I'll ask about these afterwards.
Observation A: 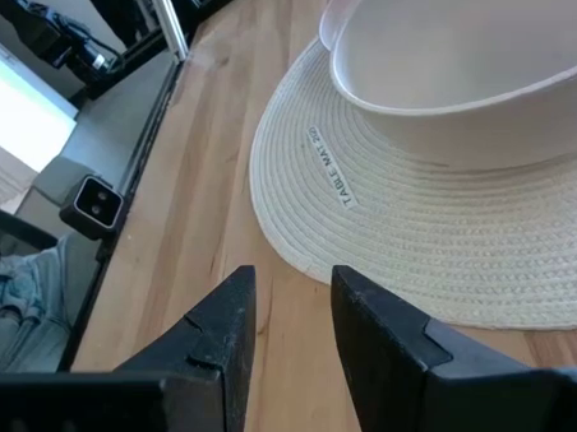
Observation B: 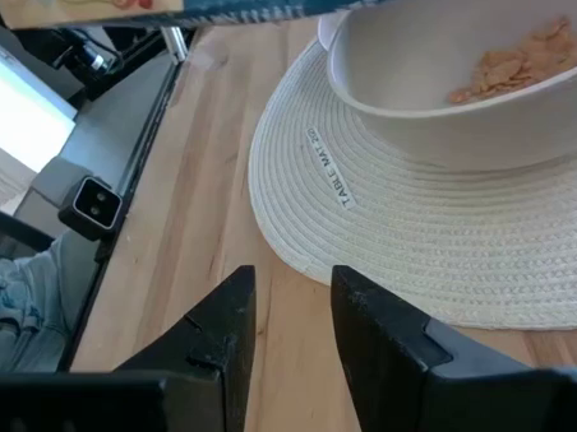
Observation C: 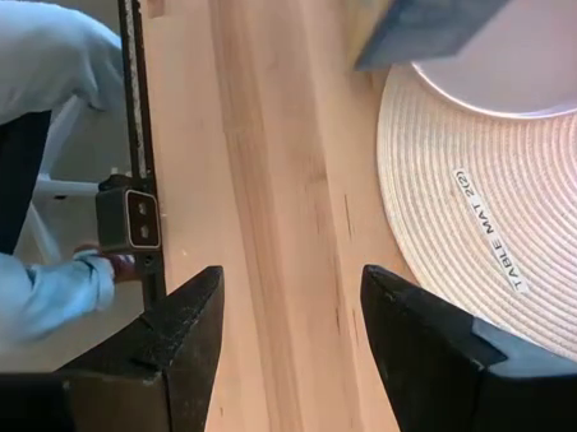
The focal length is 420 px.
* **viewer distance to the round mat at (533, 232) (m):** 0.305
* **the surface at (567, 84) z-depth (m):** 0.307
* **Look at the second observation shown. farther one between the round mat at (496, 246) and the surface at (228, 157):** surface at (228, 157)
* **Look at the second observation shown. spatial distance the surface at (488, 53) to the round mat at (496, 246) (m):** 0.124
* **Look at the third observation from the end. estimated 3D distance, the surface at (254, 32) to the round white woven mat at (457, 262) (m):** 0.427
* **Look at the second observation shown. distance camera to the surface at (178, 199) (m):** 0.373
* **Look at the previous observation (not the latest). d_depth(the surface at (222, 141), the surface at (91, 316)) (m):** 0.055
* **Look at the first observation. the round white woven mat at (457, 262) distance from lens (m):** 0.191
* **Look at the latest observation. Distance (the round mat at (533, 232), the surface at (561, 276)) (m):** 0.035
